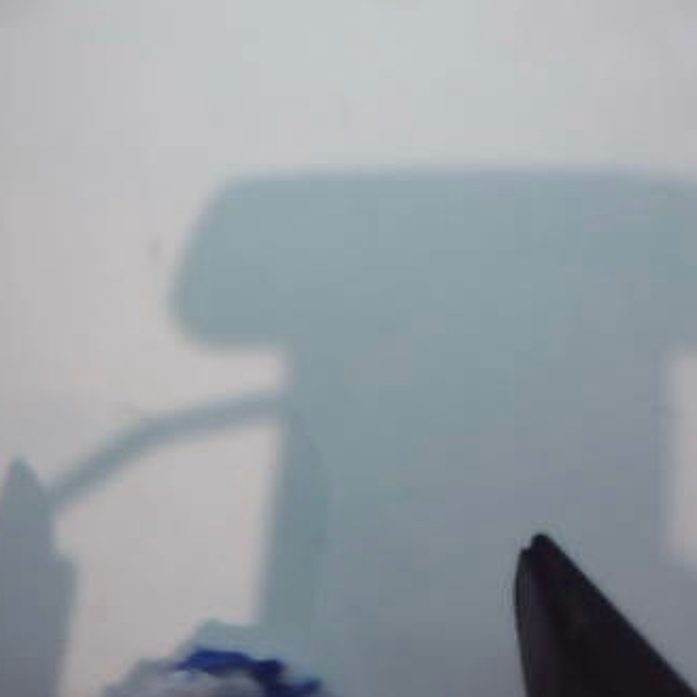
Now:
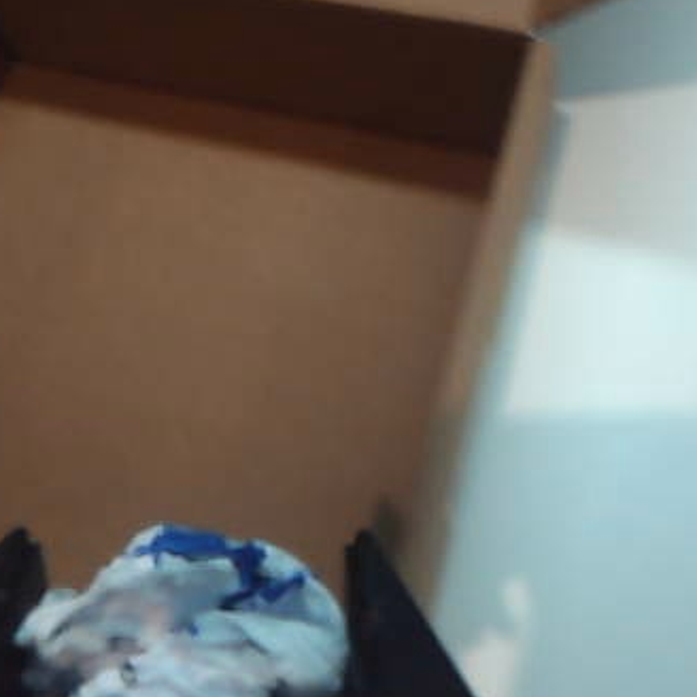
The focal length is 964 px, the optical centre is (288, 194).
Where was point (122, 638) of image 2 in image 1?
moved
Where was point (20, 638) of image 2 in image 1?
on the gripper
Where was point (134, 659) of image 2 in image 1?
moved
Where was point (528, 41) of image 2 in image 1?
out of view
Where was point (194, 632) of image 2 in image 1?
moved
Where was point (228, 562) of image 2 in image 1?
on the gripper
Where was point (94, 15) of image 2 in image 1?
out of view
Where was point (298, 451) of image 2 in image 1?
out of view
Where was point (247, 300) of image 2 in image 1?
out of view
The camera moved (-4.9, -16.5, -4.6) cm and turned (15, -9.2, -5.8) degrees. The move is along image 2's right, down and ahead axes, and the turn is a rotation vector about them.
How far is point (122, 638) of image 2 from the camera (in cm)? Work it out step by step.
Match in image 1: it moved, so can't triangulate
Estimated depth ≈ 8.7 cm
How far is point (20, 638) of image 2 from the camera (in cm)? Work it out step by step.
Match in image 1: it moves with the camera, so can't triangulate
Estimated depth ≈ 9.1 cm
